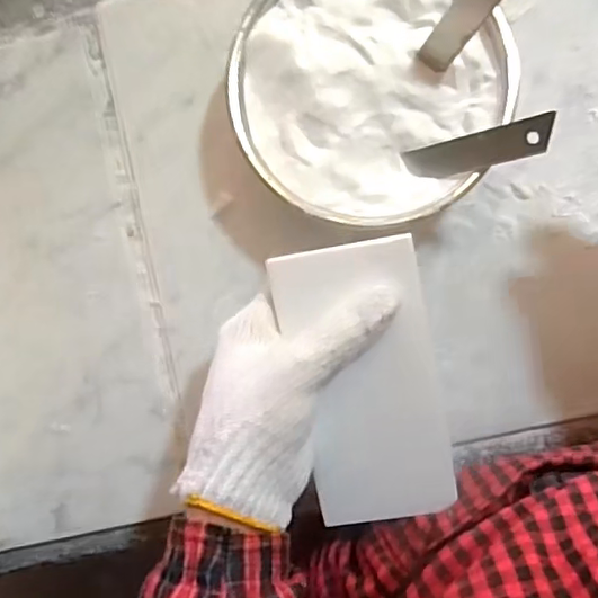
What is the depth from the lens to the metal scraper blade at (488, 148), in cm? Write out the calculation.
Opposite edges: (408, 170), (553, 129)
True size across the line of sight ≈ 7.6 cm
Apparent size = √((553 - 408)² + (170 - 129)²) = 151 px
Focal length ≈ 680 px
Depth = focal length × true size / apparent size = 680 × 7.6 / 151 = 34.2 cm
